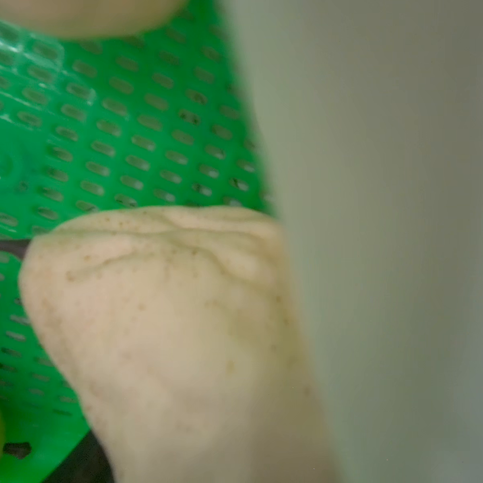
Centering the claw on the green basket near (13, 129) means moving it 7.1cm to the left and 7.8cm up.
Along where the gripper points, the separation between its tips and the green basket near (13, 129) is 2.8cm.
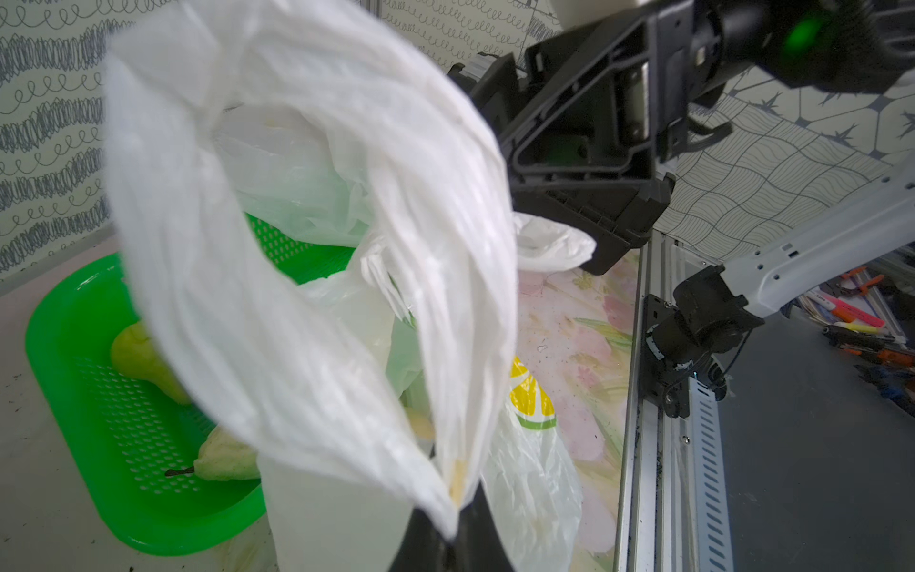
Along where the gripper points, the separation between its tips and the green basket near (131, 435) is 11.4cm.
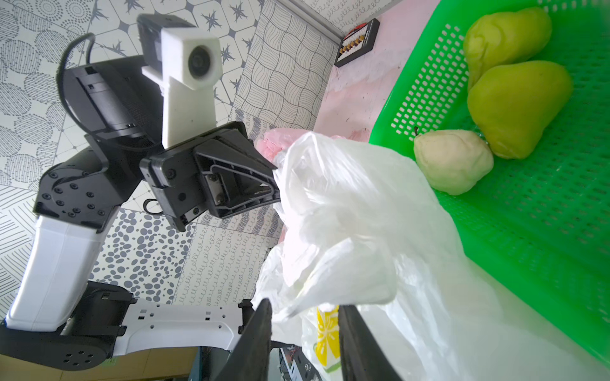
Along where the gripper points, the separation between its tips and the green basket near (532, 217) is 11.9cm.
